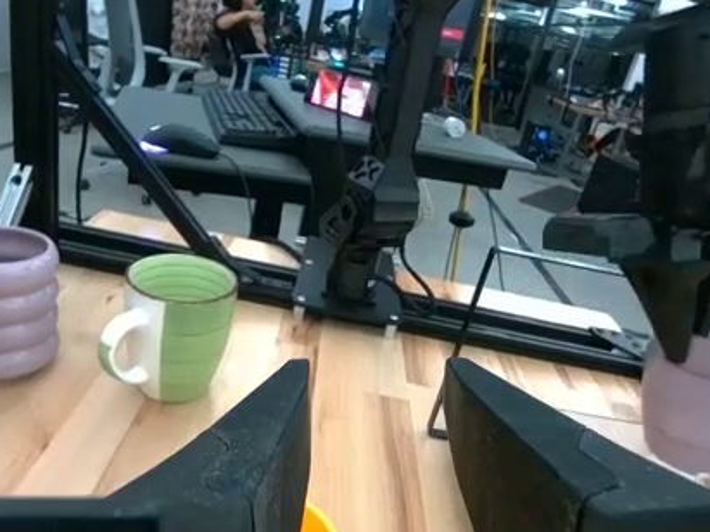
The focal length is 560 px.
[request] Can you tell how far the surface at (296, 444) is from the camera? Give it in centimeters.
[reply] 8 cm
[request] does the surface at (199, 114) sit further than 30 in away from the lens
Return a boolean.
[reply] True
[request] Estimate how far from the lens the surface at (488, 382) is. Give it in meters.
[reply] 0.09 m
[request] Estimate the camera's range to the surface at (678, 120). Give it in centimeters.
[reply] 34 cm
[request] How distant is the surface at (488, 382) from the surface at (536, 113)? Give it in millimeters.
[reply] 5545 mm
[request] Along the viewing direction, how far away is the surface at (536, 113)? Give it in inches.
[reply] 205 in
